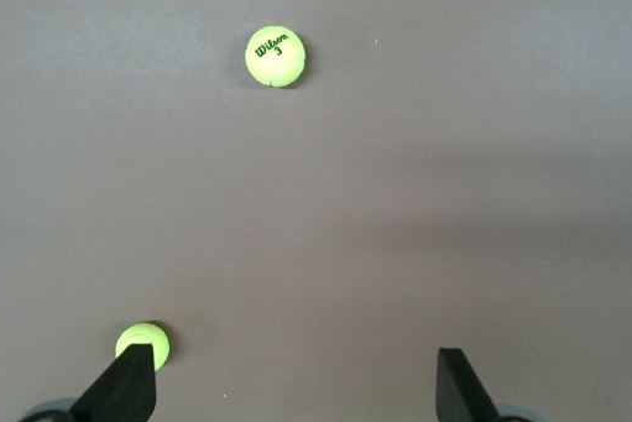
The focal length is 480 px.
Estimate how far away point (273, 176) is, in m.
0.624
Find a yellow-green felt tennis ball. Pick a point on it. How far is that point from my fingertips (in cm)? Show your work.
Where the fingertips would meet: pixel (296, 374), depth ≈ 16.4 cm
Yellow-green felt tennis ball: pixel (145, 333), depth ≈ 63.2 cm
Ahead = object depth - fingertip depth = 63.2 - 16.4 = 46.8 cm
Right of the fingertips ≈ -23.0 cm
Down from the fingertips ≈ 12.3 cm
Straight-line distance = √(ahead² + right² + down²) = √(46.8² + (-23.0)² + 12.3²) = 53.6 cm
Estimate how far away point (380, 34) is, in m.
0.587
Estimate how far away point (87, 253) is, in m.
0.646
